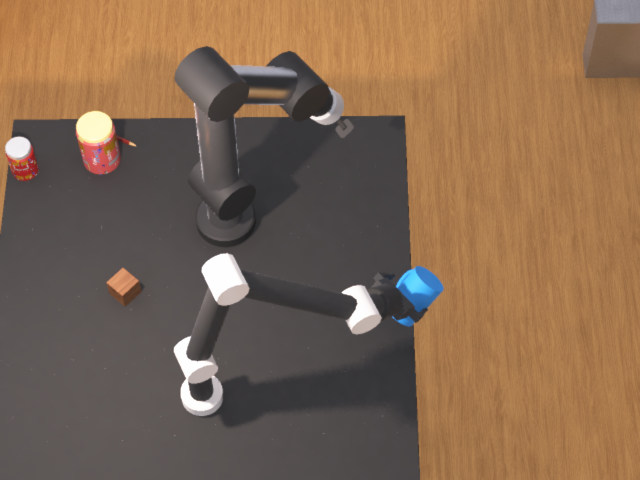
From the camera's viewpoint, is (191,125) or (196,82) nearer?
(196,82)

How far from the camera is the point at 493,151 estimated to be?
4797 mm

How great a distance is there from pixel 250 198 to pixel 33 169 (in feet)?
1.794

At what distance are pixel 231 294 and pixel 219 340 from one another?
0.483 metres

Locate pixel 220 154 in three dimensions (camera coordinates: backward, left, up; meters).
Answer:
(-3.277, 0.210, 0.181)

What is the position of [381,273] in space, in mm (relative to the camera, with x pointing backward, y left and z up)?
(-3343, -132, -72)

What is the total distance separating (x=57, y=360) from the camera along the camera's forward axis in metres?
3.405

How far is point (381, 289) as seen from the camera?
10.543ft

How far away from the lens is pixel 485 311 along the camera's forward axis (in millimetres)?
4510

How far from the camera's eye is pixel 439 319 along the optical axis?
177.07 inches

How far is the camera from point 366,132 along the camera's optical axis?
12.168 feet

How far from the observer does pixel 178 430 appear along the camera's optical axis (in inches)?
130.55

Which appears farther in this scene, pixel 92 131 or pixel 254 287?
pixel 92 131

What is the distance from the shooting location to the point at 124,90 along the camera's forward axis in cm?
493.2

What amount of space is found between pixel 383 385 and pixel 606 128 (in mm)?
1782

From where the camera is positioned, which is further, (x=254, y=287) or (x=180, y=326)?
(x=180, y=326)

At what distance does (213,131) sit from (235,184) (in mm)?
219
